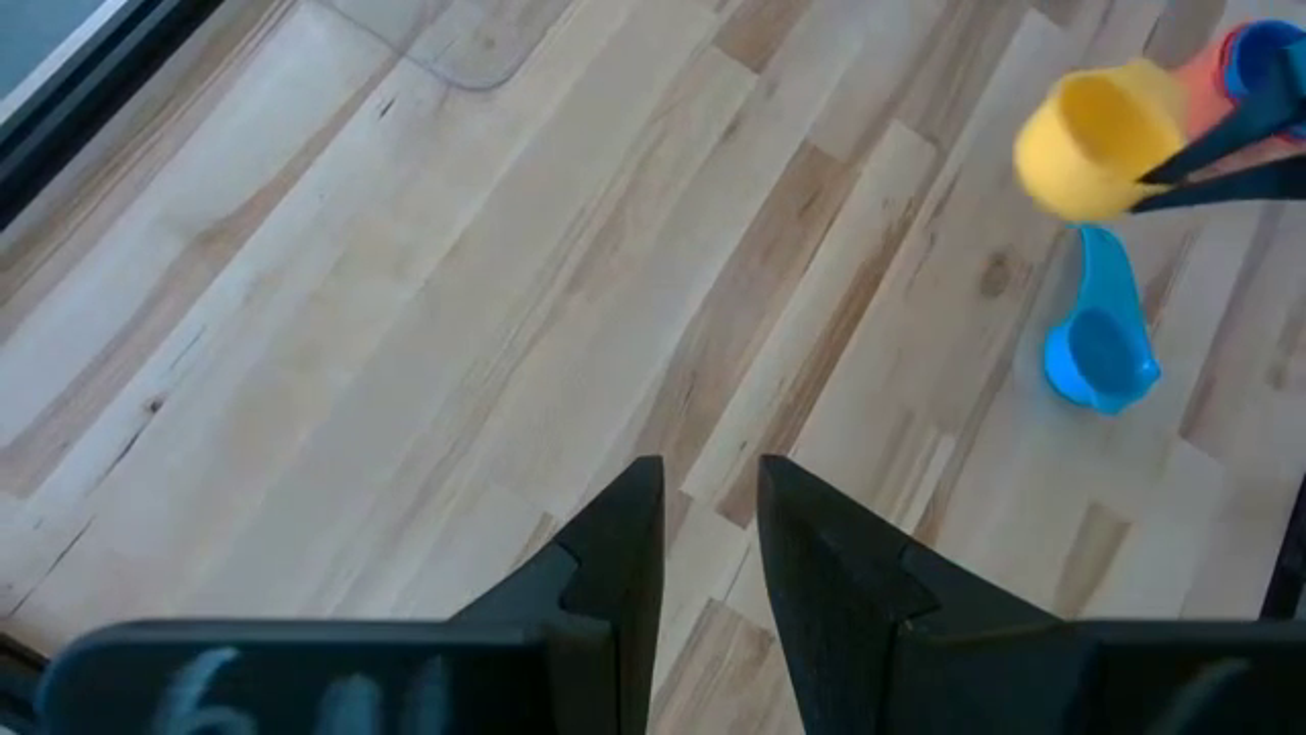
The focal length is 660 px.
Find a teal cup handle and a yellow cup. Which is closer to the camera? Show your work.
Teal cup handle: pixel (1098, 360), depth ~ 40.4 cm
Yellow cup: pixel (1104, 129), depth ~ 33.6 cm
Comparison: 33.6 < 40.4
Answer: yellow cup
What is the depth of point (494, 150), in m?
0.38
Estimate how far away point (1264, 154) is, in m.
0.28
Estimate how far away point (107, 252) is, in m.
0.34
